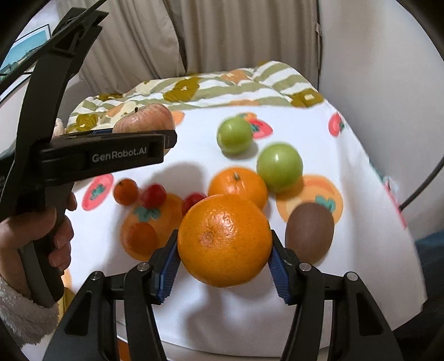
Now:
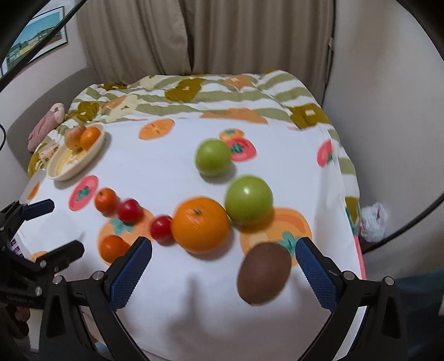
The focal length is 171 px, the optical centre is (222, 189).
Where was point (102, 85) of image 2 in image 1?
[97, 97]
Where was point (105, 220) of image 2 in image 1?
[127, 211]
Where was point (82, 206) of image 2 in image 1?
[98, 204]
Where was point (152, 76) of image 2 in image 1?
[147, 81]
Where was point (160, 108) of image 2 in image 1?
hidden
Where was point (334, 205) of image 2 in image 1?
[358, 162]
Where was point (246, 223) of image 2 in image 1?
[281, 189]
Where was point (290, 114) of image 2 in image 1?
[290, 100]
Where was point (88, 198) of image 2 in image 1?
[103, 195]
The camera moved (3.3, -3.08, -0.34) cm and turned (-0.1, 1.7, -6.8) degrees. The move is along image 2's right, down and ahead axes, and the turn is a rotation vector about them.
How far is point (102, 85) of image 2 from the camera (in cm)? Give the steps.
In image 1: (97, 97)
Lens distortion: too large to triangulate
Depth by eye ≈ 101.9 cm
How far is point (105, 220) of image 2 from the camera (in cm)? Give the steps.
In image 1: (127, 211)
Lens distortion: too large to triangulate
Depth by eye ≈ 20.9 cm
